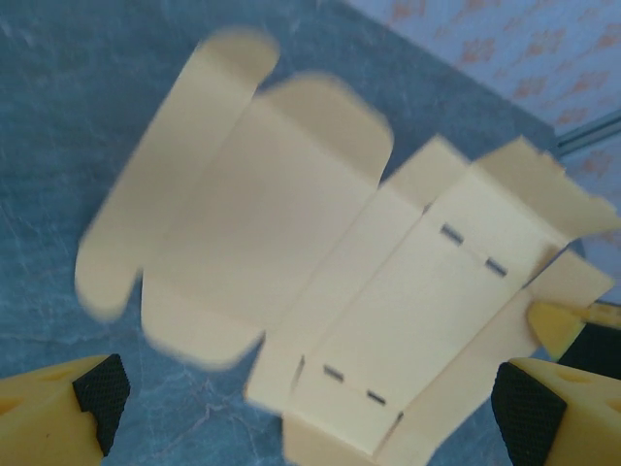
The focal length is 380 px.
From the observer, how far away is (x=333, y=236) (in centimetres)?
27.2

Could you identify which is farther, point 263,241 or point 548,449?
point 263,241

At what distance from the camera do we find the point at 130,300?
0.252m

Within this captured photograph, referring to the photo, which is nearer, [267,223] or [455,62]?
[267,223]

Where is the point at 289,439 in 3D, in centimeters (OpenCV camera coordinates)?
(-1.2, 15.3, 28.4)

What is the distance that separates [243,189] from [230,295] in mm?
79

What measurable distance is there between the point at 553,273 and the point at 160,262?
0.920 feet

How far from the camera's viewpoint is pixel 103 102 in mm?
278

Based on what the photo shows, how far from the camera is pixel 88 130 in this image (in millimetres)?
267

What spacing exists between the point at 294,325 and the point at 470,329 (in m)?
0.138

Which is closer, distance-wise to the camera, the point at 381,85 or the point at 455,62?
the point at 381,85

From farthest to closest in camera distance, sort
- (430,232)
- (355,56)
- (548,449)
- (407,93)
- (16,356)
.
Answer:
(407,93)
(355,56)
(430,232)
(16,356)
(548,449)

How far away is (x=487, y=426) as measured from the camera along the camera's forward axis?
0.404 m

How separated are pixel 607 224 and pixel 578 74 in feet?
1.583

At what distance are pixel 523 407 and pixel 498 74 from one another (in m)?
0.654

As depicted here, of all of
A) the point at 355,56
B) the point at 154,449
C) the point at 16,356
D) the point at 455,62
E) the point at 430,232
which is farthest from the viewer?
the point at 455,62

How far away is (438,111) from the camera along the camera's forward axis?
52.5 cm

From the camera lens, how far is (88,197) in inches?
10.05

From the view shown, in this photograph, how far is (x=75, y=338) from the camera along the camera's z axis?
23.0 cm

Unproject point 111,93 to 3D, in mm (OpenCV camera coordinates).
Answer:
(-145, -105, 283)

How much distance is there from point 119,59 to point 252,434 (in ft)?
0.980

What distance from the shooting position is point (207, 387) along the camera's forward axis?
263 millimetres

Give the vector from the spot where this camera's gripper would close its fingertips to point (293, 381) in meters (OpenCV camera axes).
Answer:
(-0.011, 0.079, 0.200)

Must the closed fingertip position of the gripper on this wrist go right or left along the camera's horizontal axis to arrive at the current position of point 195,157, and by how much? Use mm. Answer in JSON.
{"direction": "left", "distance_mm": 70}

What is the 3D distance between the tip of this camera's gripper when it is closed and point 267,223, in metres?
0.174

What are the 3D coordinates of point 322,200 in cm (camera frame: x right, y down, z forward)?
(1.1, -2.3, 26.0)

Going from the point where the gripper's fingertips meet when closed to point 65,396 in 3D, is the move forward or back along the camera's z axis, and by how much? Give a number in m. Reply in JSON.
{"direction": "back", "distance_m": 0.021}
